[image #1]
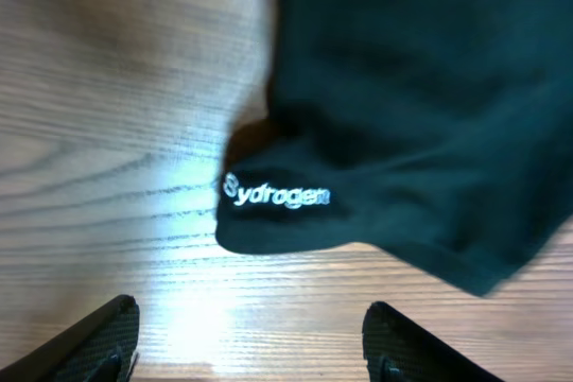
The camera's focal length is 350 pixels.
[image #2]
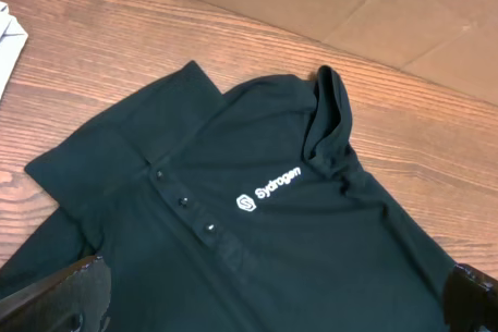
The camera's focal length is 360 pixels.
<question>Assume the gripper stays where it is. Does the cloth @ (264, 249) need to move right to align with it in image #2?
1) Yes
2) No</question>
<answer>1</answer>
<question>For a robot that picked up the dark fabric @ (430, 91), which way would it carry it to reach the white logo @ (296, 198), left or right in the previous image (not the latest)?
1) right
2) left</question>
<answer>2</answer>
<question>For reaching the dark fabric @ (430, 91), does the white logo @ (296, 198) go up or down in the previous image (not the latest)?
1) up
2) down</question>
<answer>1</answer>
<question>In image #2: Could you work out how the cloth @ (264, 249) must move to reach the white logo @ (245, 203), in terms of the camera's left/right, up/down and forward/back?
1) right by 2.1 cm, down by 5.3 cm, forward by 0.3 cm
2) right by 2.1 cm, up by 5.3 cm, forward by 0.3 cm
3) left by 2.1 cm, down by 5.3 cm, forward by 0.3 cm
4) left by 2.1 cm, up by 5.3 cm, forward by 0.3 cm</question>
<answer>4</answer>
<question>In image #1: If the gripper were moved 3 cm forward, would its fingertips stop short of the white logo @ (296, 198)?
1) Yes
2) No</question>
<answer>1</answer>
